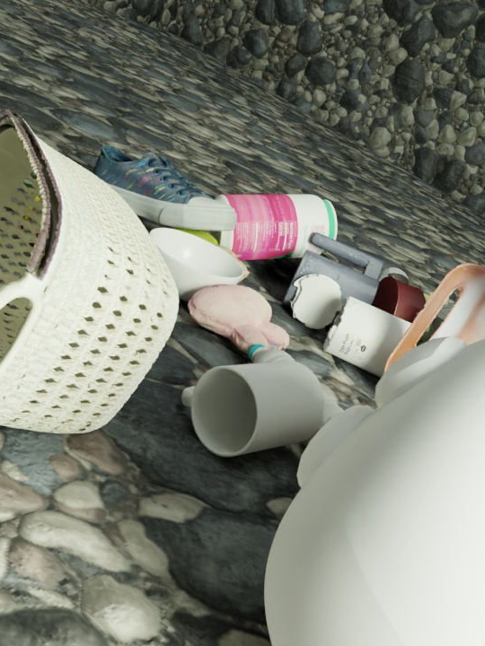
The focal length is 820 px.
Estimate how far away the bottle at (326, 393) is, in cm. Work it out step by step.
Edge pixels: (255, 344), (336, 415)
Physical size ≈ 10.4 cm
Apparent size = √((336 - 255)² + (415 - 344)²) = 108 px
Distance = focal length × physical size / apparent size = 820 × 10.4 / 108 = 79.0 cm
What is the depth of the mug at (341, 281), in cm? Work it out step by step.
Edge pixels: (350, 247), (315, 329)
Physical size ≈ 11.8 cm
Apparent size = √((350 - 315)² + (329 - 247)²) = 89 px
Distance = focal length × physical size / apparent size = 820 × 11.8 / 89 = 108.7 cm
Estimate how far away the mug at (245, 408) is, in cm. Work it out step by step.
Edge pixels: (191, 420), (323, 392)
Physical size ≈ 11.7 cm
Apparent size = √((323 - 191)² + (420 - 392)²) = 135 px
Distance = focal length × physical size / apparent size = 820 × 11.7 / 135 = 71.1 cm
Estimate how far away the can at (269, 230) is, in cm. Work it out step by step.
Edge pixels: (220, 232), (337, 229)
Physical size ≈ 16.1 cm
Apparent size = √((337 - 220)² + (232 - 229)²) = 117 px
Distance = focal length × physical size / apparent size = 820 × 16.1 / 117 = 112.8 cm
